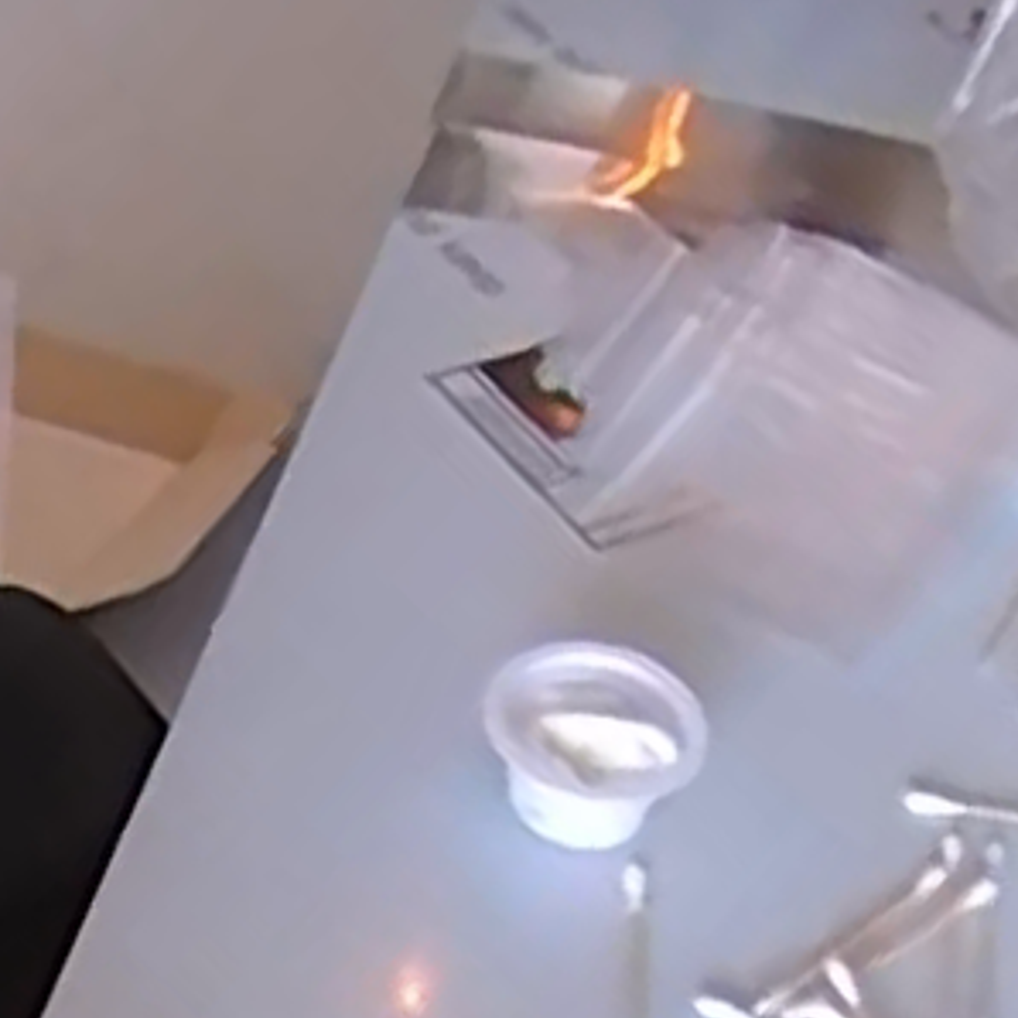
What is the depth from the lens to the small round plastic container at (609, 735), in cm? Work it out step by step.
Edges: (485, 737), (708, 737)
Physical span across the view ≈ 5.7 cm
Span in the image = 708 - 485 = 223 px
Focal length ≈ 2080 px
Depth = focal length · physical span / span in the image = 2080 · 5.7 / 223 = 53.2 cm
